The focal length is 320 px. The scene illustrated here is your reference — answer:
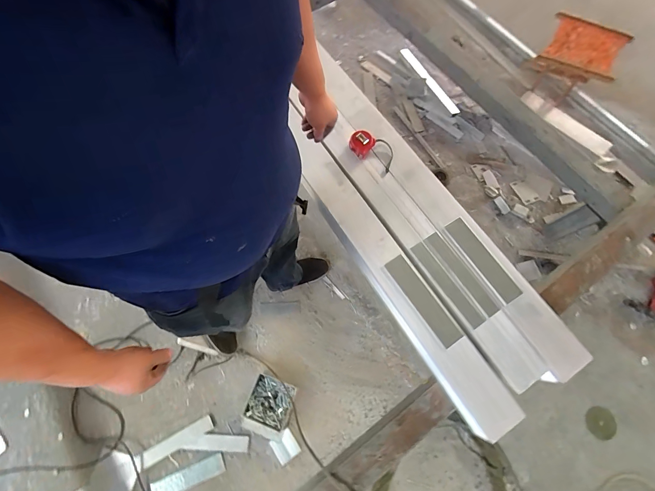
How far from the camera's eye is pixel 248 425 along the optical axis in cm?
119.7

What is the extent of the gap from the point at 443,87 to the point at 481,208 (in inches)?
24.86

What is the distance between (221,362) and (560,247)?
5.057ft

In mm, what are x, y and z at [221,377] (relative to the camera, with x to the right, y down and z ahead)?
(-411, 511, 1254)

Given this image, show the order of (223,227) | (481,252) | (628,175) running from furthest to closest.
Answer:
(628,175) > (481,252) > (223,227)

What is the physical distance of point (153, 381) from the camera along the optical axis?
538 mm

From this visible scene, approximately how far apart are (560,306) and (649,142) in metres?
1.21

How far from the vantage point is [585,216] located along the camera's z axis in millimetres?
1199

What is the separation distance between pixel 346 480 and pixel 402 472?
1.662 ft

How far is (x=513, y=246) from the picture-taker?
4.734ft

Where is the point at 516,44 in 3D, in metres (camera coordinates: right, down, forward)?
(0.947, -1.008, 1.625)

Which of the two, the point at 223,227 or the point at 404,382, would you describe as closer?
the point at 223,227

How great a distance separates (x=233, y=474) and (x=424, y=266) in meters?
1.02

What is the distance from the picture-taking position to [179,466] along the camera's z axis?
45.55 inches

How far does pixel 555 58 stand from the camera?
4.497ft

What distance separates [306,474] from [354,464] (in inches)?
19.60

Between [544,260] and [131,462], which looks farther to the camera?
[544,260]

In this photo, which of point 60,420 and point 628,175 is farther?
point 628,175

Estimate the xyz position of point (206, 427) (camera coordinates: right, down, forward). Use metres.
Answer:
(-0.447, 0.672, 1.195)

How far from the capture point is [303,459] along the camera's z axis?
1197 millimetres

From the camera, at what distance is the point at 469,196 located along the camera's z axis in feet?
5.05

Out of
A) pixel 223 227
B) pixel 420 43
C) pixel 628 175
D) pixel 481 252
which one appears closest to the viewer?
pixel 223 227

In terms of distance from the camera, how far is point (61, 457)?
115.8cm
